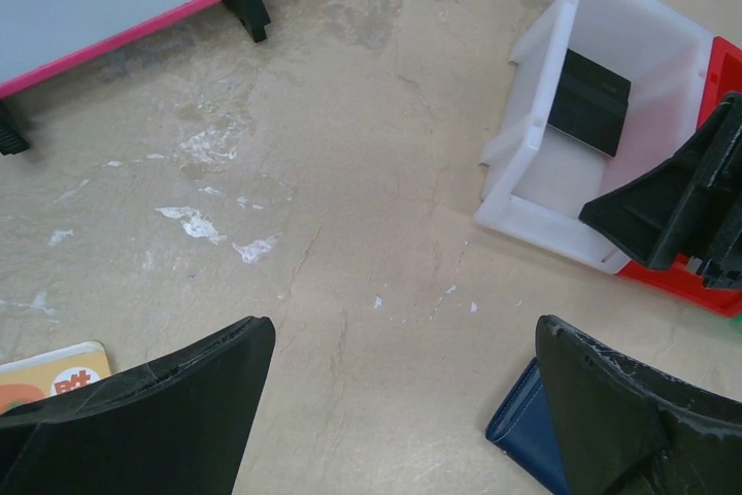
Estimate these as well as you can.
Q1. If you pull the white bin near (550, 174) toward the centre of the photo, on which side of it are you, right or left?
A1. left

Q2. Suppose the planner mirrors the frame horizontally. Which side, left or right, holds the wallet near (519, 432)?
A2. left

